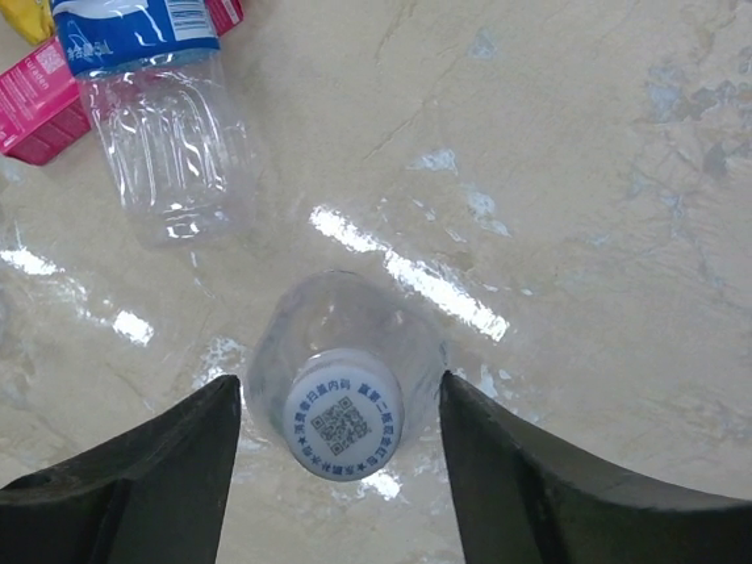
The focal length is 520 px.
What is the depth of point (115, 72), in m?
0.255
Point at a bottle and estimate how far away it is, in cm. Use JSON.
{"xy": [145, 66], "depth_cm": 25.0}
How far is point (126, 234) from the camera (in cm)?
32.2
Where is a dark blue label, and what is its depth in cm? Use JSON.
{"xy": [104, 33], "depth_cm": 24.1}
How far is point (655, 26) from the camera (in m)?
0.298
